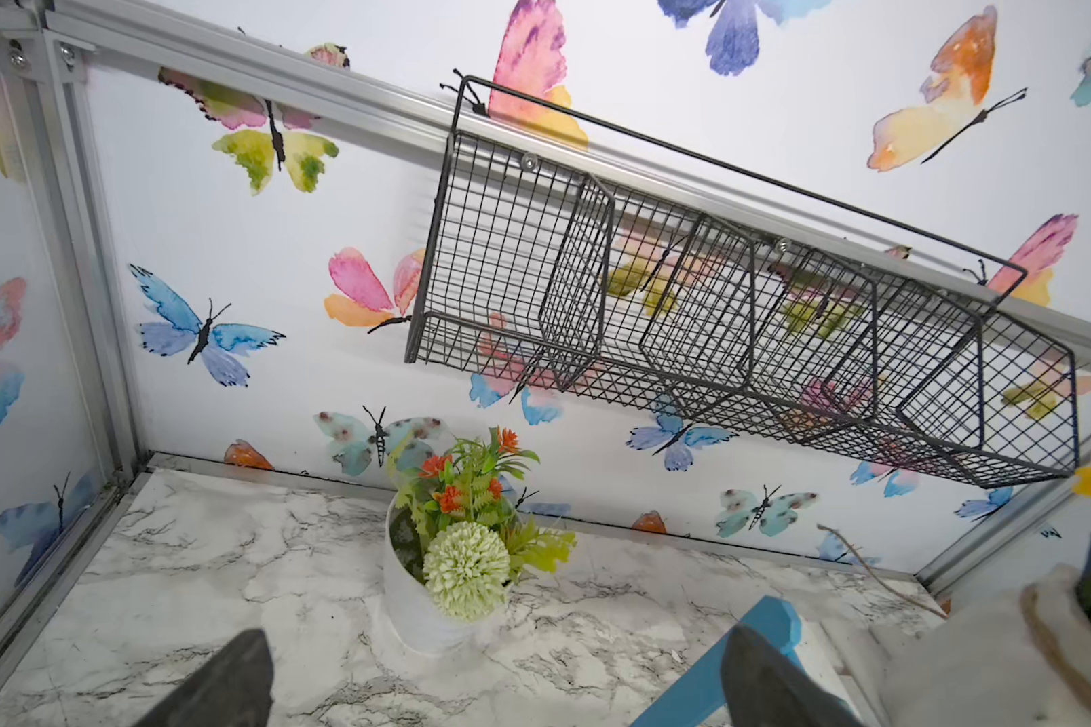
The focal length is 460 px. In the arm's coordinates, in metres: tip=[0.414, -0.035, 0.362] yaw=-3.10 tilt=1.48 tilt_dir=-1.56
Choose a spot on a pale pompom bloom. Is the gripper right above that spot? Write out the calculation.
Pale pompom bloom: pixel (466, 561)
Where the gripper would land: below the picture
Offset right in the picture ≈ 0.039 m
Offset up in the picture ≈ 0.162 m
Picture right, in the arm's axes = (cos(yaw), sin(yaw)) = (cos(-3.10), sin(-3.10)) = (-0.999, -0.042)
Picture up, in the arm's axes = (-sin(yaw), cos(yaw)) = (0.042, -0.999)
Move = offset right * picture right + offset up * picture up = 0.039 * (-0.999, -0.042) + 0.162 * (0.042, -0.999) = (-0.032, -0.163) m
New position = tip + move = (0.414, -0.035) + (-0.032, -0.163) = (0.382, -0.198) m
Distance to move = sqrt((-0.032)^2 + (-0.163)^2) = 0.166 m
Lined up (within 0.02 m)? 0.166 >= 0.02, so no
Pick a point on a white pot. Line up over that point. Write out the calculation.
White pot: pixel (430, 632)
Where the gripper would land: below the picture
Offset right in the picture ≈ 0.036 m
Offset up in the picture ≈ 0.174 m
Picture right, in the arm's axes = (cos(yaw), sin(yaw)) = (cos(-3.10), sin(-3.10)) = (-0.999, -0.042)
Picture up, in the arm's axes = (-sin(yaw), cos(yaw)) = (0.042, -0.999)
Move = offset right * picture right + offset up * picture up = 0.036 * (-0.999, -0.042) + 0.174 * (0.042, -0.999) = (-0.029, -0.175) m
New position = tip + move = (0.414, -0.035) + (-0.029, -0.175) = (0.385, -0.210) m
Distance to move = sqrt((-0.029)^2 + (-0.175)^2) = 0.177 m
Already lined up (within 0.02 m)? 0.177 >= 0.02, so no
